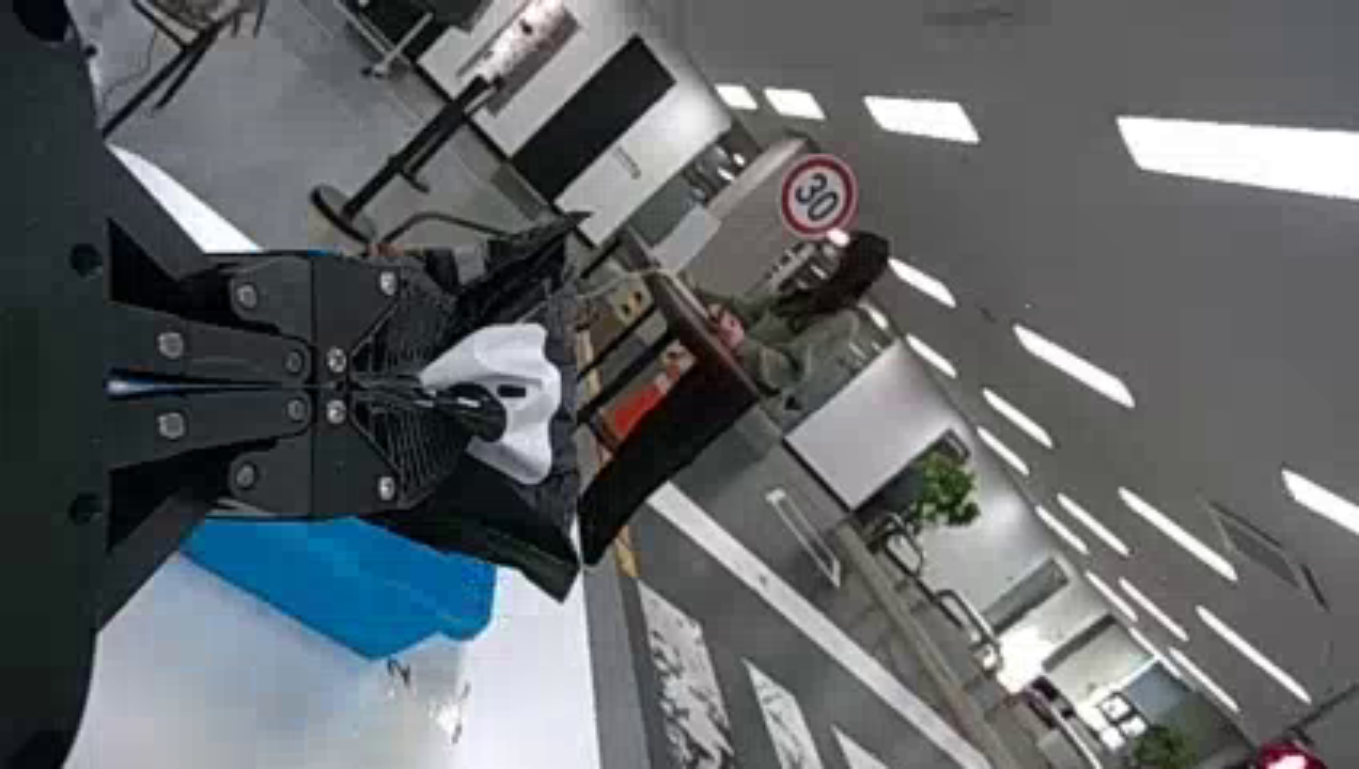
The breadth of the round red-rimmed road sign is about 0.45 m.
Between the blue bin and the round red-rimmed road sign, the one that lies farther from the camera is the round red-rimmed road sign.
